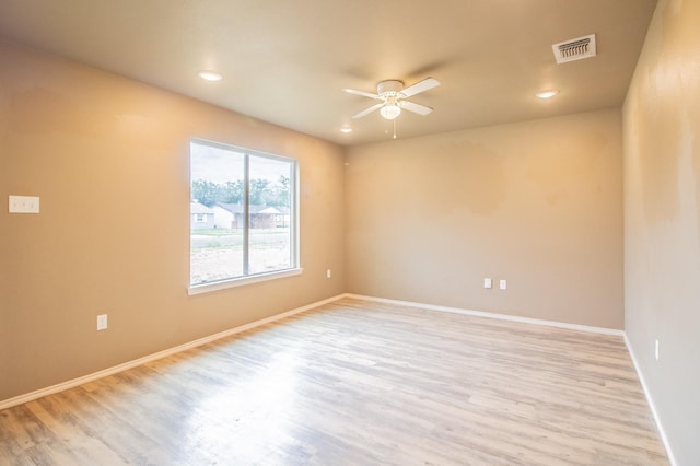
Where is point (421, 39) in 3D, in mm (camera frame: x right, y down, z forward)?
(493, -1328, 2496)

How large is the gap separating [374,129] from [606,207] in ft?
9.49

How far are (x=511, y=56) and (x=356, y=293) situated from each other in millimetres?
4138

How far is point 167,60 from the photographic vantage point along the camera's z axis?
2818 mm

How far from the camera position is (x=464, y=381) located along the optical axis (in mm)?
2850

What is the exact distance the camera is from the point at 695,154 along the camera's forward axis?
1.55 metres

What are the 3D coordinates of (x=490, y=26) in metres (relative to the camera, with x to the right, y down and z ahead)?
(0.90, -1.33, 2.34)

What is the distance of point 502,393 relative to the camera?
2.65m

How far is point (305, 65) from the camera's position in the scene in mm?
2900

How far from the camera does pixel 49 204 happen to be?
2.70m

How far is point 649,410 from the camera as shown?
2.37 m

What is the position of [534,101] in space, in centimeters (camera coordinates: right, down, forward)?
(191, -137, 376)

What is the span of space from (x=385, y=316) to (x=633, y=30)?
3.70 m

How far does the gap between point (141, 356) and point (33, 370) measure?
77cm

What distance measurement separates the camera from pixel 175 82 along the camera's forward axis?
128 inches

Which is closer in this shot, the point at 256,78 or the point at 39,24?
the point at 39,24

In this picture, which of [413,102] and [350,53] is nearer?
[350,53]

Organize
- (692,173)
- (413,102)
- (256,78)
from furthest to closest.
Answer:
1. (413,102)
2. (256,78)
3. (692,173)

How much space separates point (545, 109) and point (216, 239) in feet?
13.0

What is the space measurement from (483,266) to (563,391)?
2.25 m

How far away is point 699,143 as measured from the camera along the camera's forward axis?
58.7 inches

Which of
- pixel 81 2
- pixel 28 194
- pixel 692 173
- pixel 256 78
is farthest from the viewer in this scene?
pixel 256 78

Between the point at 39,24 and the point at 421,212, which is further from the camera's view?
the point at 421,212
